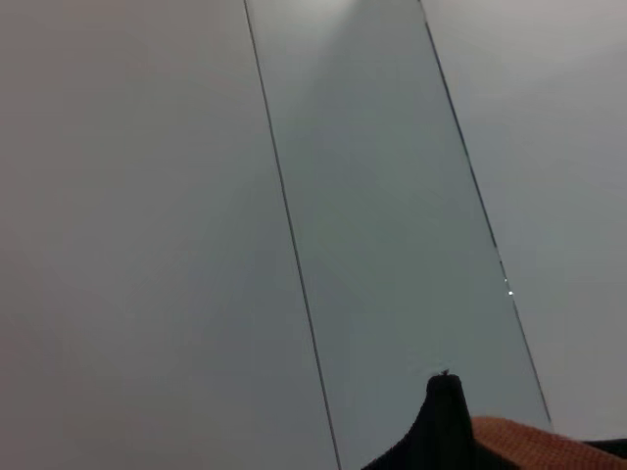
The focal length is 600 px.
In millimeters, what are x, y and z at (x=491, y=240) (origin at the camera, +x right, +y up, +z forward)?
(264, -4, 859)

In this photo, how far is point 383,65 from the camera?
87.3 cm

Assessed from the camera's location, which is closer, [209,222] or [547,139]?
[209,222]

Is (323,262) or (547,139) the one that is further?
(547,139)

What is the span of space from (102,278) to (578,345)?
600 millimetres

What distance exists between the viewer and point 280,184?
26.60 inches

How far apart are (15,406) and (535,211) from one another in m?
0.676

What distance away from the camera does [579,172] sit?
0.797m

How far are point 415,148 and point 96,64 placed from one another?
1.485 feet

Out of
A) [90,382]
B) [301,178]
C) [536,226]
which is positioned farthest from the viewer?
[536,226]

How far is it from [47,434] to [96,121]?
269 millimetres

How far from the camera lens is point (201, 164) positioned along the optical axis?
0.610m

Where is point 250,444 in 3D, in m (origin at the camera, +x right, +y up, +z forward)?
(-0.051, -0.186, 0.540)

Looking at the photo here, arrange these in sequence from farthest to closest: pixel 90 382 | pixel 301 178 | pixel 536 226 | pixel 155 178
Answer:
pixel 536 226 → pixel 301 178 → pixel 155 178 → pixel 90 382

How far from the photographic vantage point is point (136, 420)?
490 millimetres

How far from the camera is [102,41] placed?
569mm

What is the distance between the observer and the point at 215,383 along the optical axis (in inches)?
21.22

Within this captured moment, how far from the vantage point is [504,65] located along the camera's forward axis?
87.8 cm

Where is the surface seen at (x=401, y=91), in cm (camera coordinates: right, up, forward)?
(13.7, 21.4, 87.4)

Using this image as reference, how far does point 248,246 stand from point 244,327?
8.6cm

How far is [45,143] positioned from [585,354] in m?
0.678

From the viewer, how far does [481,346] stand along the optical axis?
77.2 centimetres

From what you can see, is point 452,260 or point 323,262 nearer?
point 323,262
